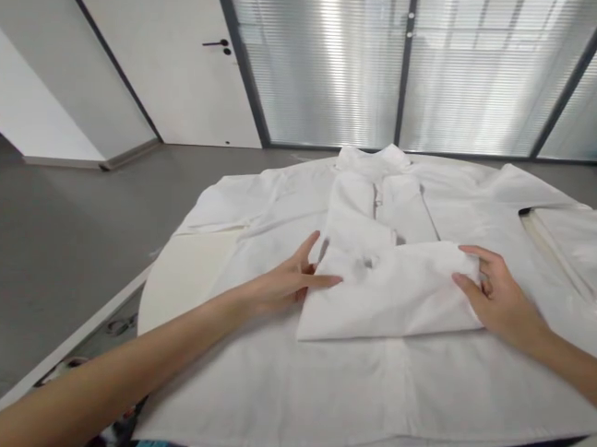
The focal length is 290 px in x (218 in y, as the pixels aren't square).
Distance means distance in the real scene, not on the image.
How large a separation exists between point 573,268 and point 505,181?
0.300 m

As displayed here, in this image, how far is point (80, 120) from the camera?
91.29 inches

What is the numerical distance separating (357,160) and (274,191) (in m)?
0.229

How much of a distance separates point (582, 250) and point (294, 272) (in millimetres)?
422

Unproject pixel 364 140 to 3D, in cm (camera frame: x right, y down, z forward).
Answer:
(131.5, -220.8, 556.9)

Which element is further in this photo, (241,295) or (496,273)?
(241,295)

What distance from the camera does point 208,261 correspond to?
52.7cm

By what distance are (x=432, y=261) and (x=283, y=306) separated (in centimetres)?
20.1

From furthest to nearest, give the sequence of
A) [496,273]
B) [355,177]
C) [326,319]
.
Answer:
[355,177], [326,319], [496,273]

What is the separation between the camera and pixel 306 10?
254.3 cm

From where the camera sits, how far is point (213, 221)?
2.011 feet

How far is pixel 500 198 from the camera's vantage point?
0.521 metres

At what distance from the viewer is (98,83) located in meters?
2.183

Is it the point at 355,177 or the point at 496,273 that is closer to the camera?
the point at 496,273

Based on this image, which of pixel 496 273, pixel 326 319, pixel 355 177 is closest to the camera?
pixel 496 273

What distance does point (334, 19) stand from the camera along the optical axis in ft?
9.221

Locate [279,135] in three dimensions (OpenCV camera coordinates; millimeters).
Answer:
(-217, -1315, 3305)

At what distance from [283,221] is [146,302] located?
0.246 meters

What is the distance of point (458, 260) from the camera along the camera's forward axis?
345 mm

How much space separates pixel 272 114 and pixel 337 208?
308.0 centimetres

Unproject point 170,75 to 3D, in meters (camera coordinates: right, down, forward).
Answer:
(-0.894, -1.396, 2.171)

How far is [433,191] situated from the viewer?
1.879 feet
